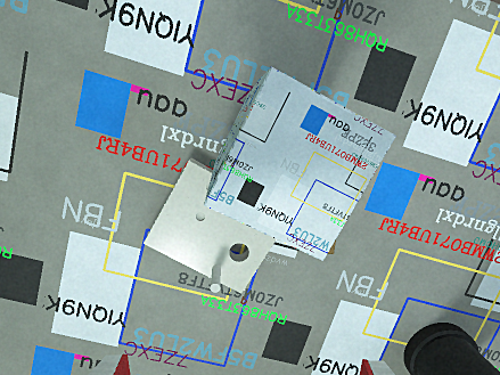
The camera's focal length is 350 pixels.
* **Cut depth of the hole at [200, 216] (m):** 0.005
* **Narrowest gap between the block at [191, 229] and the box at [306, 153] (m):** 0.008
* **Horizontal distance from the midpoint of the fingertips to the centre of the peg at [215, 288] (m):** 0.075
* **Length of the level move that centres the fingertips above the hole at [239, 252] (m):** 0.054
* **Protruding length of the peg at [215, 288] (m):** 0.047
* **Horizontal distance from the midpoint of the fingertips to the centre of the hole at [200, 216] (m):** 0.037
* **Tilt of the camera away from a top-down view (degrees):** 12
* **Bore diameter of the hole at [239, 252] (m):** 0.022
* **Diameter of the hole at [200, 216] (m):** 0.010
